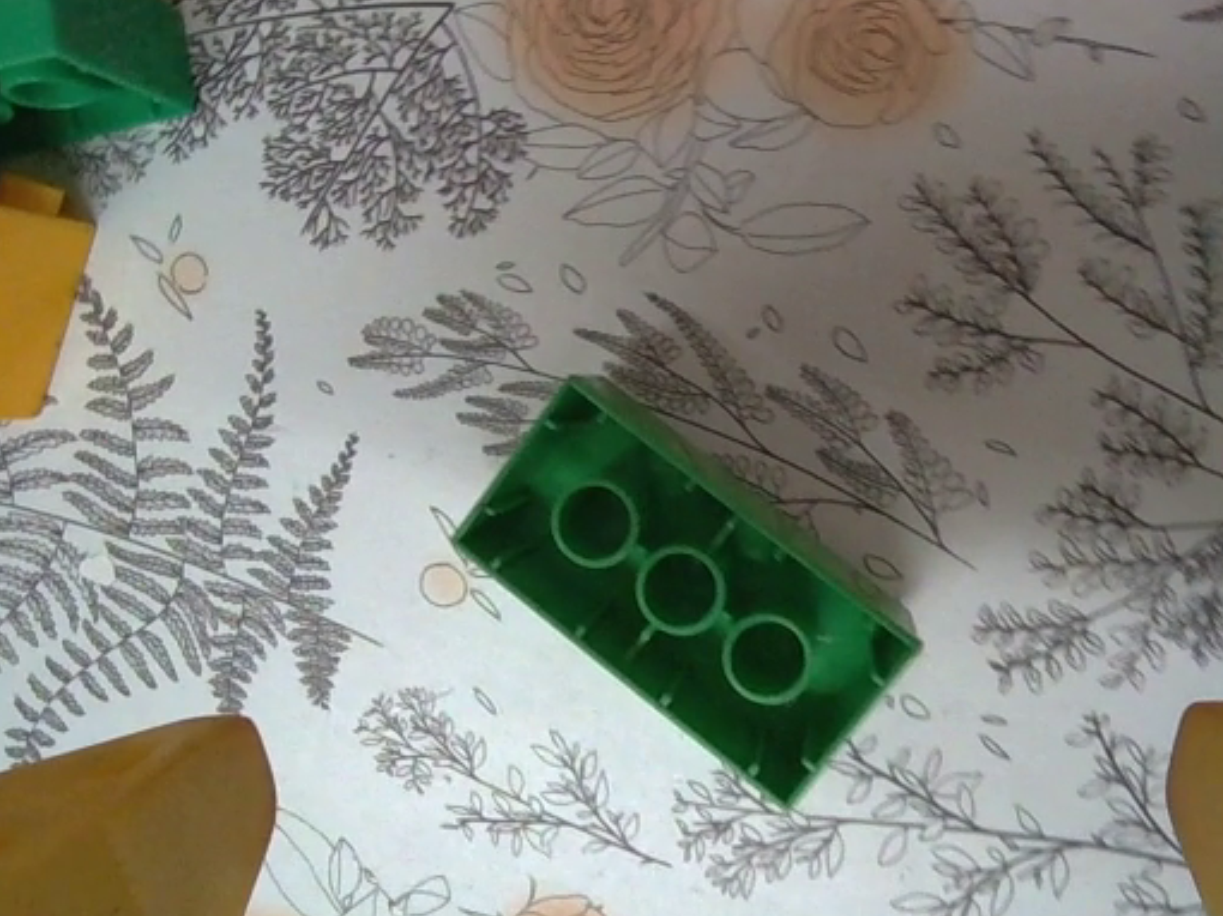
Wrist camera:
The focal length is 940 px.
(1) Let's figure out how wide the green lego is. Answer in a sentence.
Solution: A grasp on the green lego requires a jaw opening of about 3.2 cm.
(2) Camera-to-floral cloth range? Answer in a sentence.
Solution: From the look of it, the floral cloth is 14.9 cm from the camera.
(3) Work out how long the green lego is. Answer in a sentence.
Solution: The actual length of the green lego is close to 6.3 cm.
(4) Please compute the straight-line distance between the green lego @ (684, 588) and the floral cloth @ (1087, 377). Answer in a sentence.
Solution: The actual distance between the green lego and the floral cloth is close to 7.2 cm.
